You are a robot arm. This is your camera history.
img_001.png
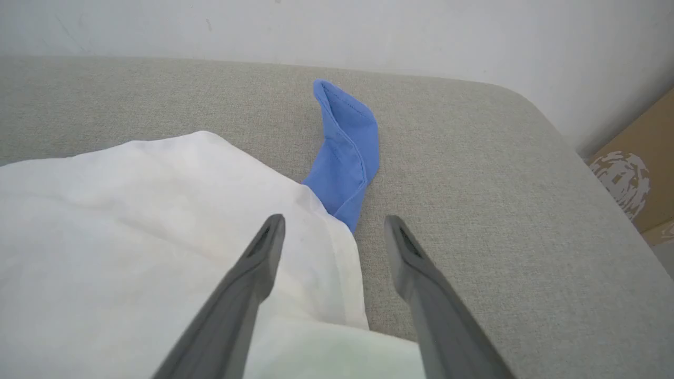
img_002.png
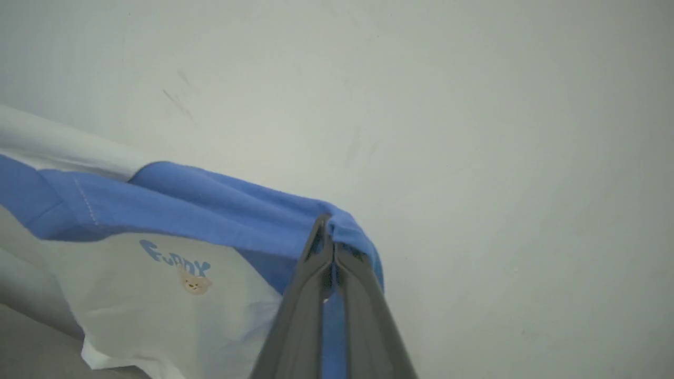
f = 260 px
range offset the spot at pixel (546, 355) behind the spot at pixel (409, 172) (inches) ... 3
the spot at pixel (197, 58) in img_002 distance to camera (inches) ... 8
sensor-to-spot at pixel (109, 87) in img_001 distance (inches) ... 12
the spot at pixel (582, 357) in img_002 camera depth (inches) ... 12
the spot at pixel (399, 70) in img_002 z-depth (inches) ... 7
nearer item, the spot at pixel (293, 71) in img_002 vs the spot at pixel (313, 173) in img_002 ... spot at pixel (293, 71) in img_002
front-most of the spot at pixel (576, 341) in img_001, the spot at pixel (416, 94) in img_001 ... spot at pixel (576, 341) in img_001
